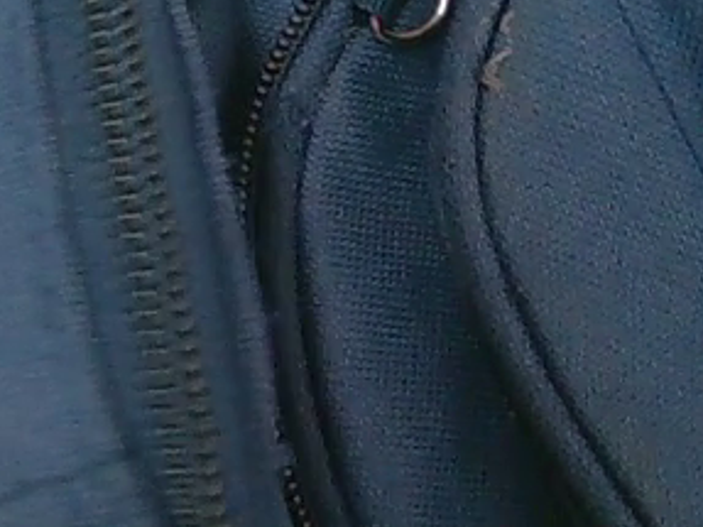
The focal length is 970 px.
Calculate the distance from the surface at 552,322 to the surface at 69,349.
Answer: 6.0 cm
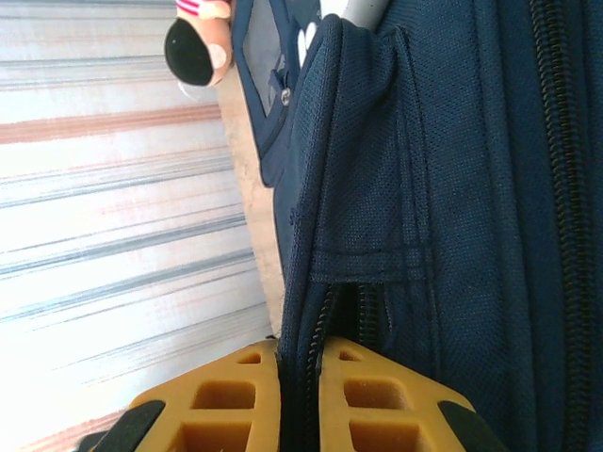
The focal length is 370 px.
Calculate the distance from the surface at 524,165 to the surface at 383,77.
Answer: 3.9 cm
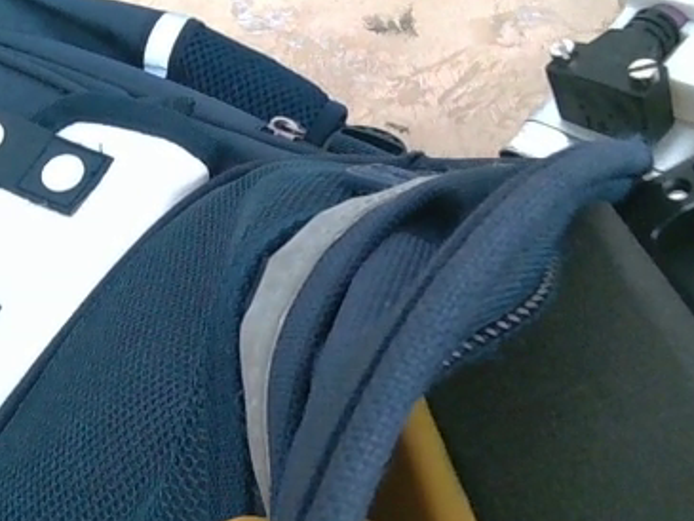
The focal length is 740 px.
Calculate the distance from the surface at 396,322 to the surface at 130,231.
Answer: 17.8 cm
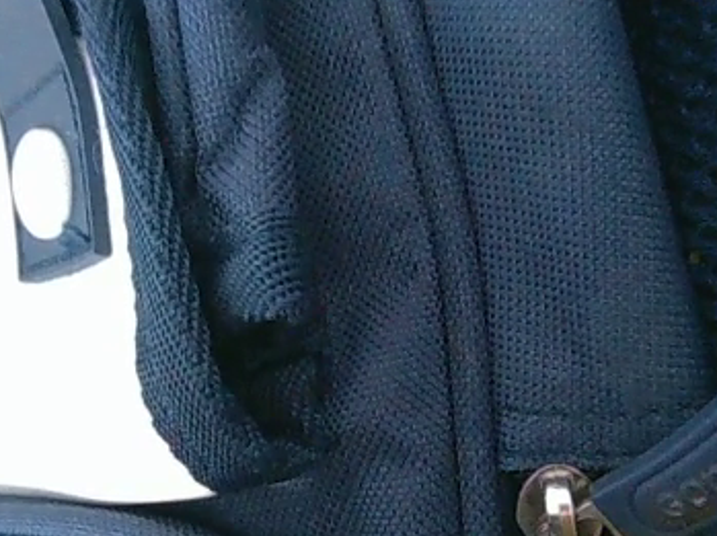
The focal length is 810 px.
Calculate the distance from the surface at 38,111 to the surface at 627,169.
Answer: 7.2 cm
